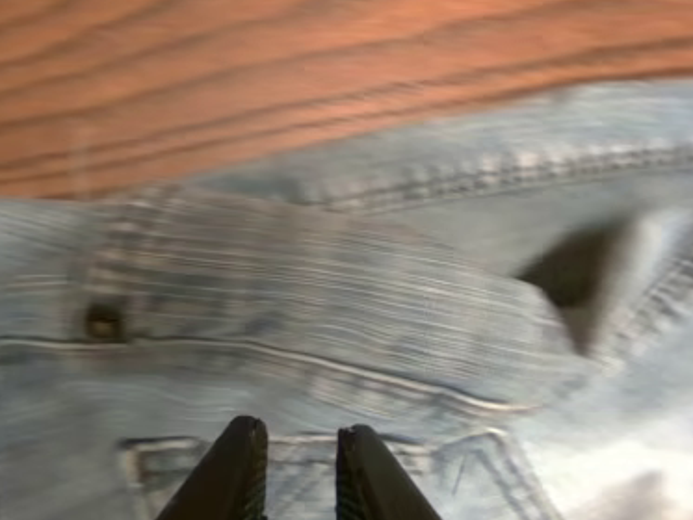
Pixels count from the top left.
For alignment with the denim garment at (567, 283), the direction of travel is right.
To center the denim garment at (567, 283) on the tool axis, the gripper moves 88 mm right and 30 mm down.
